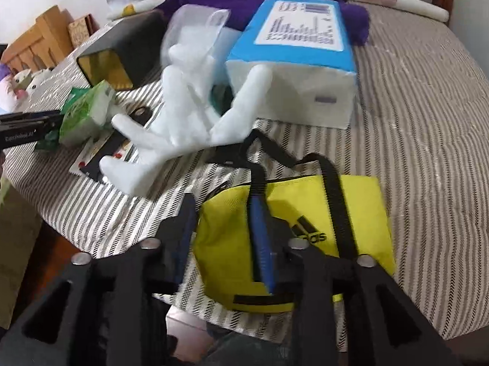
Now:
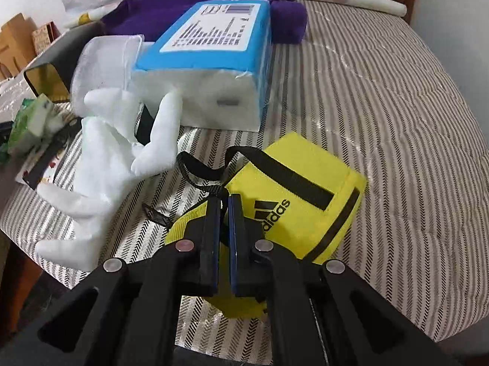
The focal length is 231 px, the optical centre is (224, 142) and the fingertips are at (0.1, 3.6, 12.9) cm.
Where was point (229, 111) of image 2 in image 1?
[325, 108]
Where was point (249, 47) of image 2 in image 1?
[345, 47]
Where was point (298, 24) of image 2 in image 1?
[362, 26]
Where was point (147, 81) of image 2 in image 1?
[244, 70]
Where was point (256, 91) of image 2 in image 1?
[354, 90]
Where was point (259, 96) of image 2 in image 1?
[353, 96]
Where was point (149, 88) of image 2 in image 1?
[243, 75]
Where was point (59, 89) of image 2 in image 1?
[116, 77]
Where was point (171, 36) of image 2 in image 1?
[259, 29]
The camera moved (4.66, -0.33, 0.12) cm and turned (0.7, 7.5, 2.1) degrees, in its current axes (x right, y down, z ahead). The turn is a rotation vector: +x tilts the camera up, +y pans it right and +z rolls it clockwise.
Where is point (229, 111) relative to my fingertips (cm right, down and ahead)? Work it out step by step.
In image 1: (325, 108)
Lens distortion: too large to triangulate
Depth by eye ≈ 15.9 cm
Right of the camera = (x − centre x) × depth / focal length = (229 − 224) × 15.9 / 231 = 0.3 cm
Down from the camera = (y − centre y) × depth / focal length = (111 − 142) × 15.9 / 231 = -2.1 cm
From the fingertips = (right, down, depth) − fingertips = (0.3, -2.1, 15.9) − (0.1, 3.6, 12.9) = (0.2, -5.7, 3.0) cm
Between the fingers? no
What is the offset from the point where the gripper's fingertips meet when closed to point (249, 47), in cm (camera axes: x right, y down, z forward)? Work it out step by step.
In image 1: (345, 47)
Lens distortion: too large to triangulate
Depth by eye ≈ 14.5 cm
Right of the camera ≈ 1.7 cm
Down from the camera ≈ -6.4 cm
From the fingertips = (right, down, depth) − fingertips = (1.7, -6.4, 14.5) − (0.1, 3.6, 12.9) = (1.6, -10.0, 1.6) cm
Between the fingers? no
